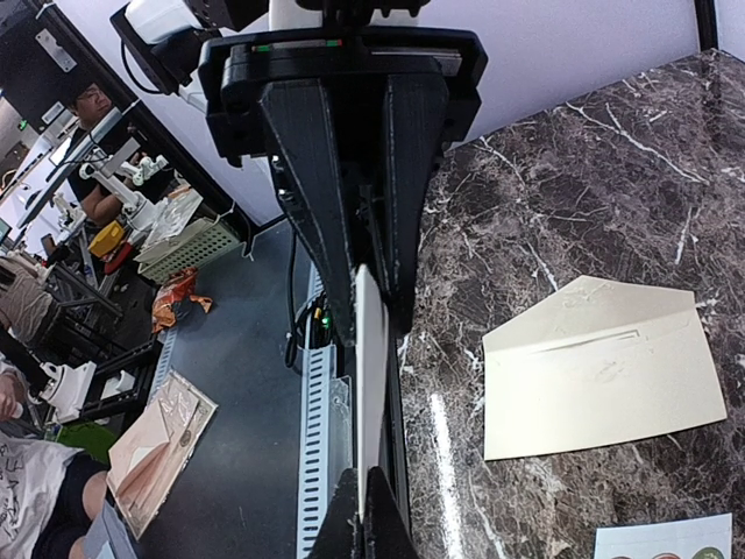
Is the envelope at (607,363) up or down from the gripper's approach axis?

down

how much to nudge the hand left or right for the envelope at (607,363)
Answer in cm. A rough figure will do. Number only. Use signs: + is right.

22

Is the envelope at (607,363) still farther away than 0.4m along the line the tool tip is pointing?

no

